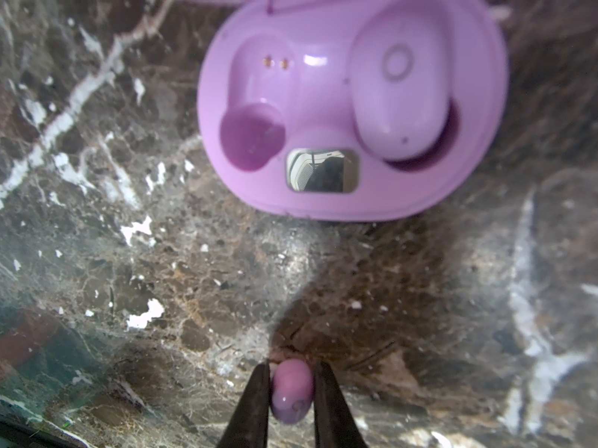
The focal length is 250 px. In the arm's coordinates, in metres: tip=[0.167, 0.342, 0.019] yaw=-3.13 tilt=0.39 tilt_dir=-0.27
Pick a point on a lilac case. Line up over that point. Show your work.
Lilac case: pixel (321, 209)
Where the gripper would land: (286, 376)
Offset right in the picture ~ 0.014 m
Offset up in the picture ~ 0.065 m
Picture right, in the arm's axes = (cos(yaw), sin(yaw)) = (cos(-3.13), sin(-3.13)) = (-1.000, -0.012)
Picture up, in the arm's axes = (-sin(yaw), cos(yaw)) = (0.012, -1.000)
Move = offset right * picture right + offset up * picture up = 0.014 * (-1.000, -0.012) + 0.065 * (0.012, -1.000) = (-0.013, -0.065) m
New position = tip + move = (0.167, 0.342) + (-0.013, -0.065) = (0.154, 0.277) m
Length of the move = sqrt((-0.013)**2 + (-0.065)**2) = 0.066 m
Lined up before moving (within 0.02 m)? 0.066 >= 0.02, so no
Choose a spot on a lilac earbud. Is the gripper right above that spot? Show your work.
Lilac earbud: pixel (291, 394)
Where the gripper would land: (286, 376)
Offset right in the picture ~ 0.005 m
Offset up in the picture ~ 0.004 m
Picture right, in the arm's axes = (cos(yaw), sin(yaw)) = (cos(-3.13), sin(-3.13)) = (-1.000, -0.012)
Picture up, in the arm's axes = (-sin(yaw), cos(yaw)) = (0.012, -1.000)
Move = offset right * picture right + offset up * picture up = 0.005 * (-1.000, -0.012) + 0.004 * (0.012, -1.000) = (-0.005, -0.004) m
New position = tip + move = (0.167, 0.342) + (-0.005, -0.004) = (0.162, 0.338) m
Length of the move = sqrt((-0.005)**2 + (-0.004)**2) = 0.006 m
Lined up (within 0.02 m)? 0.006 < 0.02, so yes
